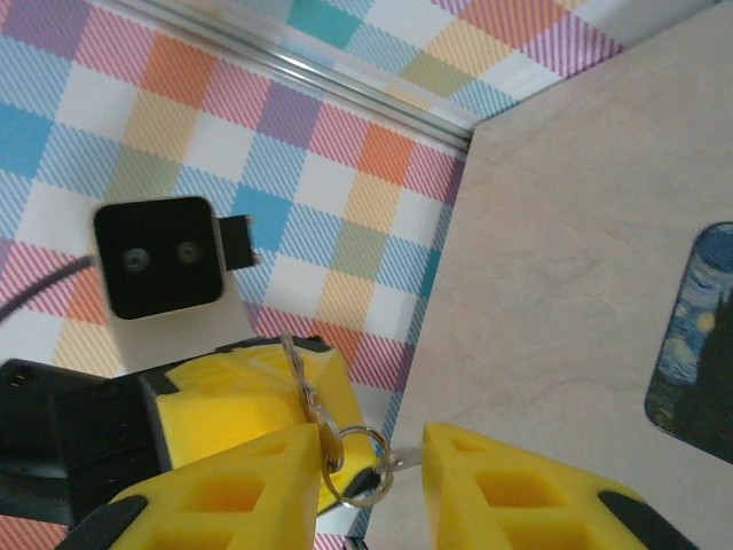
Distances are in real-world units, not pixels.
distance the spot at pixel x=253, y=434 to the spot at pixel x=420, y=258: 72.8 centimeters
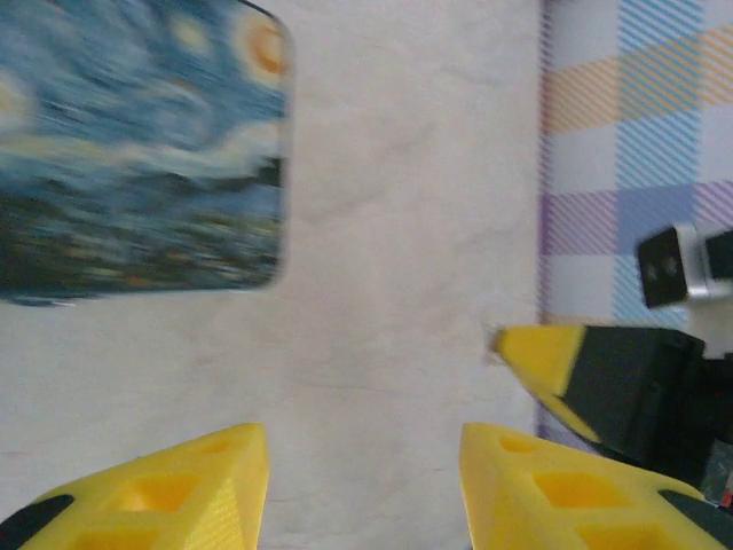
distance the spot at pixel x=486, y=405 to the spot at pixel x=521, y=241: 20.7 centimeters
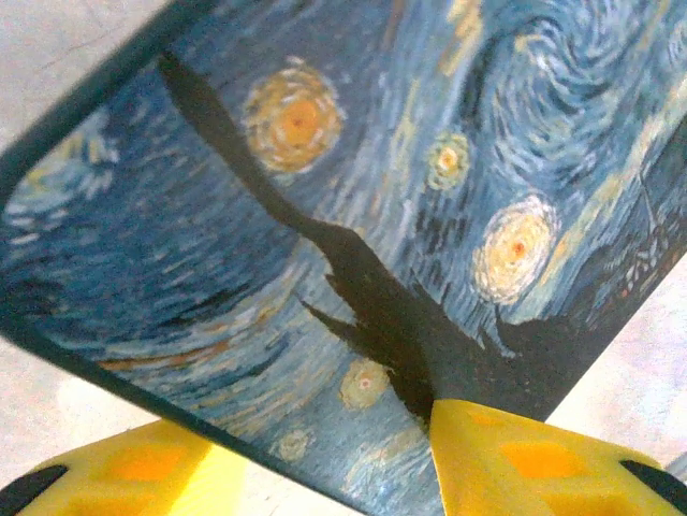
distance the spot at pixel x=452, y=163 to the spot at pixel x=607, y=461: 5.1 centimeters
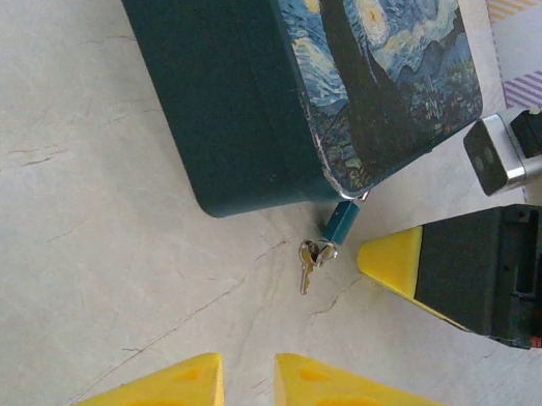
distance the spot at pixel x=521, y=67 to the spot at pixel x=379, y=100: 57.4 centimeters
